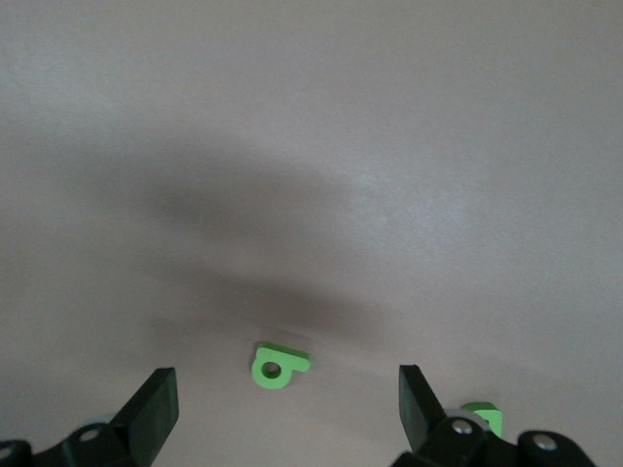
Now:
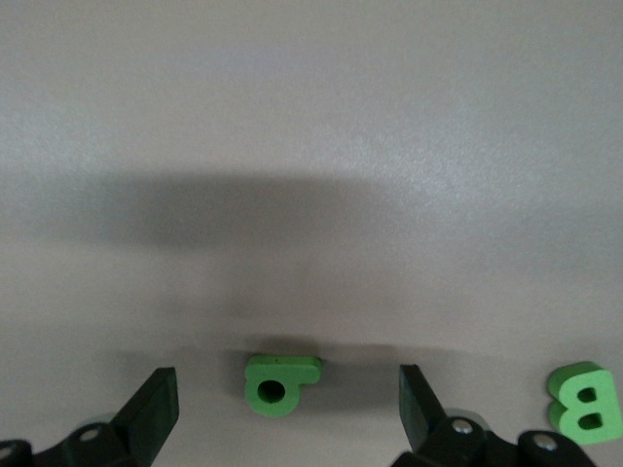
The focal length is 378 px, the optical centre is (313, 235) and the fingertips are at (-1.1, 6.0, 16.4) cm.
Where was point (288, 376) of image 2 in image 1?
[285, 362]
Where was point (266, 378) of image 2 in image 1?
[268, 360]
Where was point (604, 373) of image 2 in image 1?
[498, 412]
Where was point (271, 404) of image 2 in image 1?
[268, 378]
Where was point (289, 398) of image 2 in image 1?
[282, 378]
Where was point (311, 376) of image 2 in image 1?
[302, 365]
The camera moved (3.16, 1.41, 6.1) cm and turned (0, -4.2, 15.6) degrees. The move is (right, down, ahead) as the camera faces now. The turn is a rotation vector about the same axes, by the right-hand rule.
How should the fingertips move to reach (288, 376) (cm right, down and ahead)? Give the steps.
In image 1: (285, 362)
Lens distortion: small
With the camera's turn undone = (285, 362) rotated by (0, 4.2, -15.6) degrees = (348, 361)
Parallax in x = 348 - 288 = 60 px
Pixels from centre = 348 - 313 = 35 px
Depth = (focal length * move right - pixels from centre * move ahead) / parallax = (378 * 3.16 - 35 * 6.1) / 60 = (1194.48 - 213.5) / 60 = 980.98 / 60 = 16.3 cm
Right of the camera = (x - centre x) * depth / focal length = (288 - 313) * 16.3 / 378 = -1.1 cm
Down from the camera = (y - centre y) * depth / focal length = (376 - 235) * 16.3 / 378 = 6.1 cm
Offset = (right, down, depth) - fingertips = (-1.1, 6.1, 16.3) - (-1.1, 6.0, 16.4) = (0.0, 0.1, -0.1) cm
Between the fingers? yes
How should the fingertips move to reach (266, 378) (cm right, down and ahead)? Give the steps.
In image 1: (268, 360)
Lens distortion: small
With the camera's turn undone = (268, 360) rotated by (0, 4.2, -15.6) degrees = (331, 363)
Parallax in x = 331 - 266 = 65 px
Pixels from centre = 331 - 313 = 18 px
Depth = (focal length * move right - pixels from centre * move ahead) / parallax = (378 * 3.16 - 18 * 6.1) / 65 = (1194.48 - 109.8) / 65 = 1084.68 / 65 = 16.7 cm
Right of the camera = (x - centre x) * depth / focal length = (266 - 313) * 16.7 / 378 = -2.1 cm
Down from the camera = (y - centre y) * depth / focal length = (378 - 235) * 16.7 / 378 = 6.3 cm
Offset = (right, down, depth) - fingertips = (-2.1, 6.3, 16.7) - (-1.1, 6.0, 16.4) = (-1.0, 0.3, 0.3) cm
Between the fingers? yes
